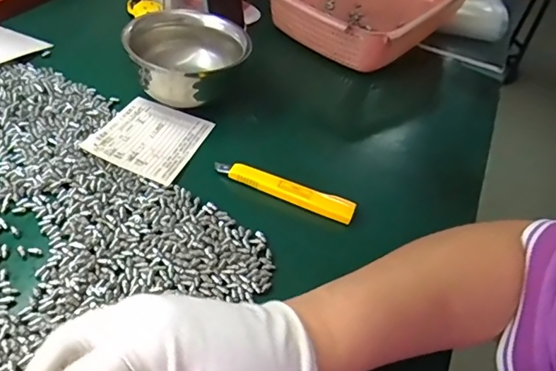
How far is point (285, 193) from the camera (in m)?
0.40
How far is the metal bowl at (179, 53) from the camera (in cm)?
47.9
